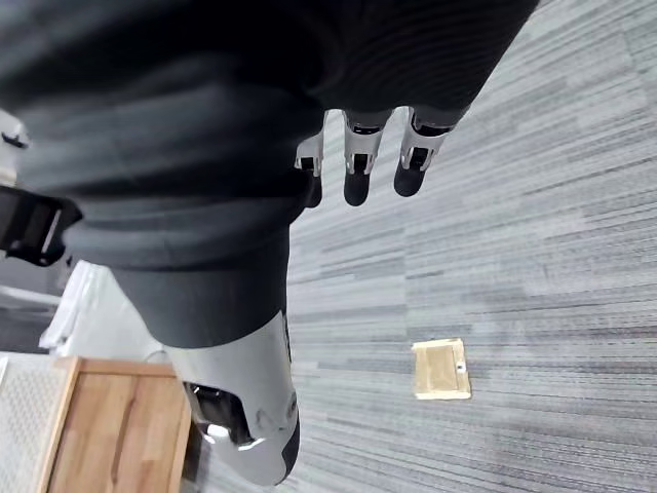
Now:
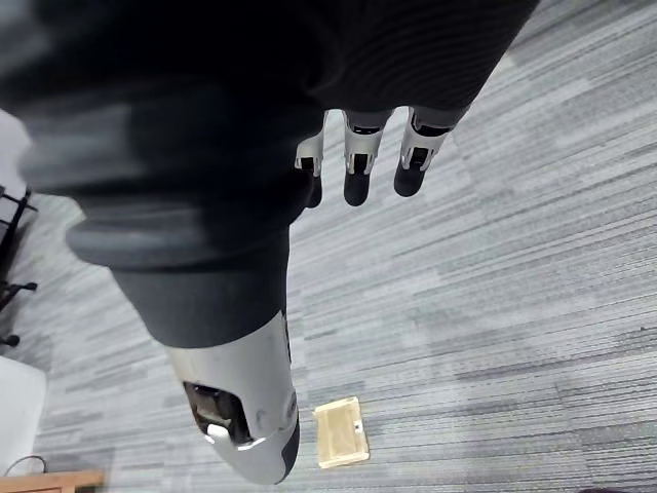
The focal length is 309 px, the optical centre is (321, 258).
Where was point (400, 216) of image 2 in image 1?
[541, 145]
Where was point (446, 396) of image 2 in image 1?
[573, 351]
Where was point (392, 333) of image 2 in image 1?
[513, 278]
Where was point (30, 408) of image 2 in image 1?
hidden
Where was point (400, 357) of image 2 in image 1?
[520, 305]
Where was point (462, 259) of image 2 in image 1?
[621, 199]
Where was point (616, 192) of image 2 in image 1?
out of view
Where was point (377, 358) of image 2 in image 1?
[490, 303]
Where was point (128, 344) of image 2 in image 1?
hidden
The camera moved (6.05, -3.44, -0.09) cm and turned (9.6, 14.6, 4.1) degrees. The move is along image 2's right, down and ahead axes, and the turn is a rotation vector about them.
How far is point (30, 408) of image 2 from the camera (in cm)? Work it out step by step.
Match in image 1: hidden, so can't triangulate
Depth ≈ 116.6 cm
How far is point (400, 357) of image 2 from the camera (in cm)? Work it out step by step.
Match in image 1: (520, 305)
Lens distortion: small
Without the rotation = (520, 305) rotated by (-9.6, -14.6, -4.1) degrees = (431, 340)
Shift in x = 431 - 400 = 31 px
Pixels from centre = 431 - 321 = 110 px
Depth = (focal length × move right - pixels from centre × move ahead) / shift = (309 × 6.05 - 110 × (-0.09)) / 31 = (1869.45 - (-9.9)) / 31 = 1879.35 / 31 = 60.6 cm
